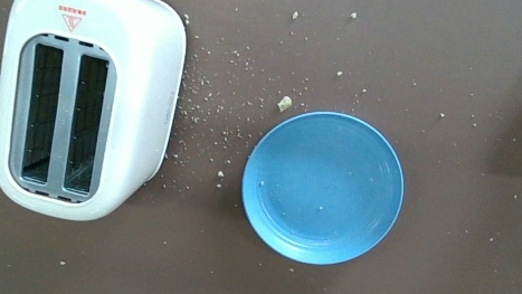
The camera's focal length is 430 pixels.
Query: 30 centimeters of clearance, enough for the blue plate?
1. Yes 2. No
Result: 1
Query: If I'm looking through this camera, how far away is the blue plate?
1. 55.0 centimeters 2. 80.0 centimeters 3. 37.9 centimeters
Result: 1
